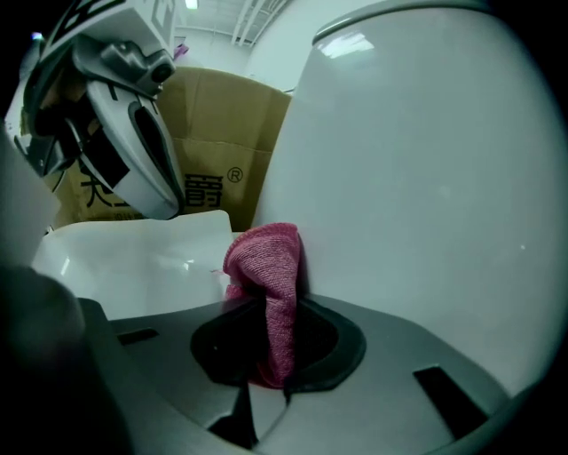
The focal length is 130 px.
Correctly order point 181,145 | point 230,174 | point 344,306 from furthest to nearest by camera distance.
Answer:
point 230,174
point 181,145
point 344,306

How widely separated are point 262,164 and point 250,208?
11.8cm

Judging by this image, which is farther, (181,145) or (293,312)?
(181,145)

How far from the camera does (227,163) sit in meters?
0.26

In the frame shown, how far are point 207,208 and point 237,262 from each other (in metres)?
0.26

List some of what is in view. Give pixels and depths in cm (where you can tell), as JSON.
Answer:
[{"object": "pink cloth", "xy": [267, 267], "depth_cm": 9.2}, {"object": "toilet", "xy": [426, 179]}, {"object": "flat white ledge", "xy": [134, 259]}]

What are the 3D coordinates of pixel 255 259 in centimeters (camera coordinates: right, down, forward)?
(-2.1, 2.6, 9.6)

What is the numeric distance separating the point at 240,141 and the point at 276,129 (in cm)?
8.0

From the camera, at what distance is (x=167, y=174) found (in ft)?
0.28

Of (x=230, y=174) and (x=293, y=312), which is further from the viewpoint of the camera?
(x=230, y=174)

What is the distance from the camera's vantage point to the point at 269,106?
0.677ft

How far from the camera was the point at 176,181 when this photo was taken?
0.09 metres

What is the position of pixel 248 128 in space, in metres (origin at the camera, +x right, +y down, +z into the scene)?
(-0.069, -0.188, 0.224)

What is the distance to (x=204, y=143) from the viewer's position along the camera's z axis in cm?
21.1

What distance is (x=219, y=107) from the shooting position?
0.18m

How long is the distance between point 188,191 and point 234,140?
14.7cm

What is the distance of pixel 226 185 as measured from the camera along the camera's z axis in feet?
0.93

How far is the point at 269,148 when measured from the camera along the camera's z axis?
0.883 feet
